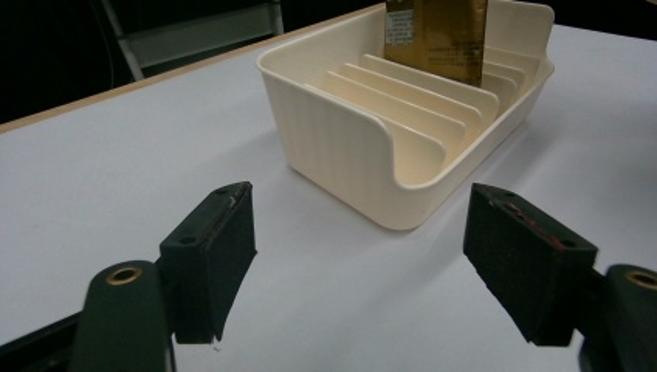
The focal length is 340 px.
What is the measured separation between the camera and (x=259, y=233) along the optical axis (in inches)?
9.40

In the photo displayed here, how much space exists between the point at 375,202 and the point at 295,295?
3.05 inches

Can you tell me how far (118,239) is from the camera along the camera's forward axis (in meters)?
0.241

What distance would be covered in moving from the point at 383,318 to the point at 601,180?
21.2 cm

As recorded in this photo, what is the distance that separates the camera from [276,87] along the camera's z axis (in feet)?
0.746

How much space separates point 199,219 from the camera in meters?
0.078

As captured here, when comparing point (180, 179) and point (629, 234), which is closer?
point (629, 234)

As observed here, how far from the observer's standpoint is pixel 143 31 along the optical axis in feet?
4.855

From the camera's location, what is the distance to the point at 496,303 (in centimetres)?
19.1

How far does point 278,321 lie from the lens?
0.189m

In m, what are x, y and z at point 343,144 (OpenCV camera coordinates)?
(0.009, -0.026, 0.210)

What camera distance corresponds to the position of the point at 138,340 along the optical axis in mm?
49

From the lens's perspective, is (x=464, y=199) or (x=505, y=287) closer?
(x=505, y=287)

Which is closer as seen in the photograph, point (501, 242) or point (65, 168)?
point (501, 242)

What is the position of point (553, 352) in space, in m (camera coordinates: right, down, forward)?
(0.115, 0.085, 0.170)

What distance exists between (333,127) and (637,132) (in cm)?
29.7

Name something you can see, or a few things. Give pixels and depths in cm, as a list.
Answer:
- tray [403,115]: 25.6 cm
